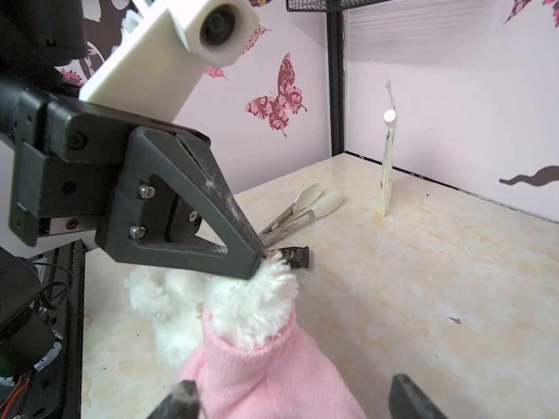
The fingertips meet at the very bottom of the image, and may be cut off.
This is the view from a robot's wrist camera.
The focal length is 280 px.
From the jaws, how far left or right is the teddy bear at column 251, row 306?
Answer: left 18 mm
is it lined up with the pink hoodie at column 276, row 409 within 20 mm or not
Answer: nope
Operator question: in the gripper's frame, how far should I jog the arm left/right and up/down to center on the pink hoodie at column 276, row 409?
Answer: left 6 mm; down 41 mm
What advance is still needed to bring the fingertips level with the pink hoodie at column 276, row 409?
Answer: 20 mm
